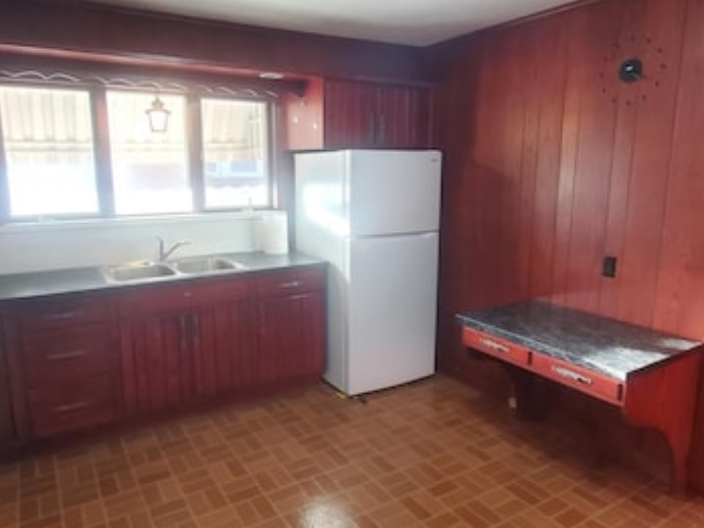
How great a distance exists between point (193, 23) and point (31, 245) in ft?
5.05

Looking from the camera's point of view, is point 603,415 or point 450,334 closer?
point 603,415

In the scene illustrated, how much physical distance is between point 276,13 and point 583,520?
2.81m

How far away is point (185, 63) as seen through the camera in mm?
2843

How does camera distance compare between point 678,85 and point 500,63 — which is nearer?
point 678,85

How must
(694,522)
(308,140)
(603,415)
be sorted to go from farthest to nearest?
1. (308,140)
2. (603,415)
3. (694,522)

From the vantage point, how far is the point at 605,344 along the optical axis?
239cm

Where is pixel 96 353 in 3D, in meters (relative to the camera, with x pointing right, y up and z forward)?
(-1.33, -0.46, 2.69)

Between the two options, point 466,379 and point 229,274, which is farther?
point 466,379

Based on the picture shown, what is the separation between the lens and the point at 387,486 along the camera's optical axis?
249 centimetres

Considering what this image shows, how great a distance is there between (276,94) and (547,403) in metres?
2.60

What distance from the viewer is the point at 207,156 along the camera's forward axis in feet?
11.5

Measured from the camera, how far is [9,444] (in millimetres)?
2549

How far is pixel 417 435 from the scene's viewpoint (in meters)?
2.95

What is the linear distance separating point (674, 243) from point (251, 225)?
2.47 metres

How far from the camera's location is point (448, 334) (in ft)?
12.3

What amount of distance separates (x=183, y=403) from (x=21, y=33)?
2.07 metres

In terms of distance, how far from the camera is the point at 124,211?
326 centimetres

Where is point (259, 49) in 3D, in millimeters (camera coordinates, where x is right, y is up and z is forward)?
(-533, 1229, 2982)

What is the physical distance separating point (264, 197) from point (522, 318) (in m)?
1.95

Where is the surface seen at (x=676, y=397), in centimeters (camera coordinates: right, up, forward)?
(140, -58, 236)

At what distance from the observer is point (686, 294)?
8.05 feet

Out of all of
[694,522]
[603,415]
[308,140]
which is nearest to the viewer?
[694,522]
